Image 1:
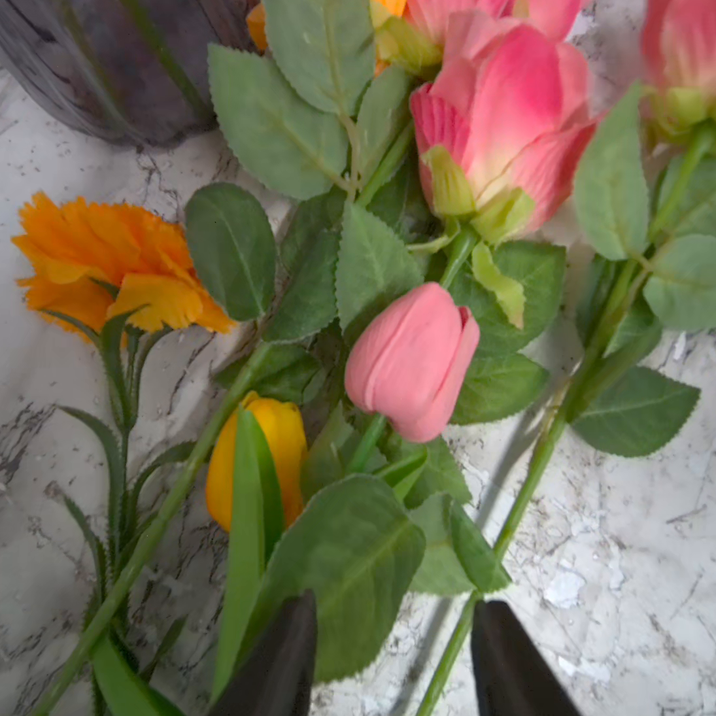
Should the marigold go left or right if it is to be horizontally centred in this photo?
Right

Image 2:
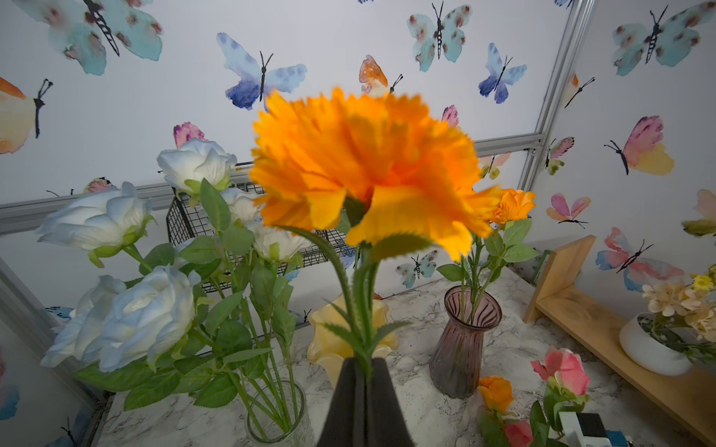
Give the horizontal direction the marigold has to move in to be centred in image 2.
Left

